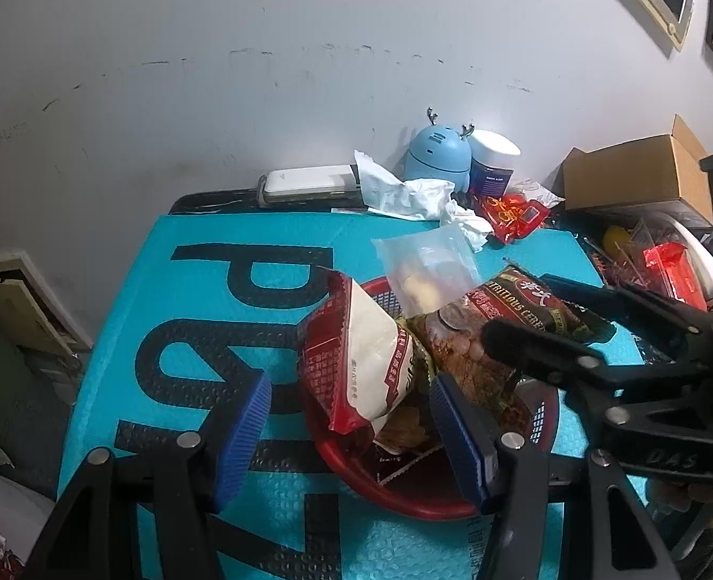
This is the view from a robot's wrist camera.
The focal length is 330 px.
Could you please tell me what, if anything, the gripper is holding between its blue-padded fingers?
Nothing appears to be held.
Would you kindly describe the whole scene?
A red basket filled with packaged items sits on a teal textured surface printed with large black letters. Behind it, along a scuffed pale wall, are a rounded blue object, a white-lidded container, crumpled tissue and a brown box. Black gripper parts with blue pads reach into the foreground.
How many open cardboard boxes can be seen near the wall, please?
There is one open cardboard box.
Which one's further back, the white-lidded jar seen at (494, 162) or the teal bubble-textured mat seen at (201, 273)?
white-lidded jar
